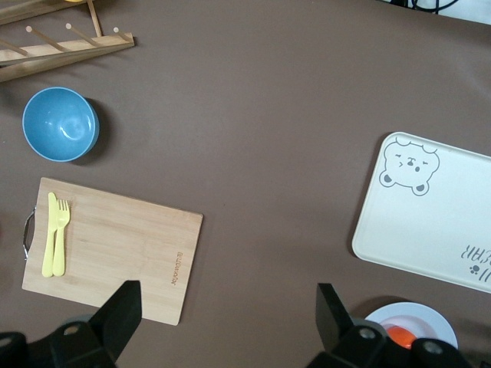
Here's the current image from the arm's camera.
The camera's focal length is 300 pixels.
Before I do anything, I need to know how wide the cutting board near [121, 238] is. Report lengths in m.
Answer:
Somewhere near 0.327 m.
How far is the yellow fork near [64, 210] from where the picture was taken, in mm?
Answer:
Estimated at 590 mm.
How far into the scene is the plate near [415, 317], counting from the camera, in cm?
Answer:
The camera is 59.9 cm from the plate near [415, 317].
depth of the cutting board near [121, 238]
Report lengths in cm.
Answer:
I'd estimate 59.7 cm.
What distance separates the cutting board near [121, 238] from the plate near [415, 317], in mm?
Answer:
I get 617 mm.
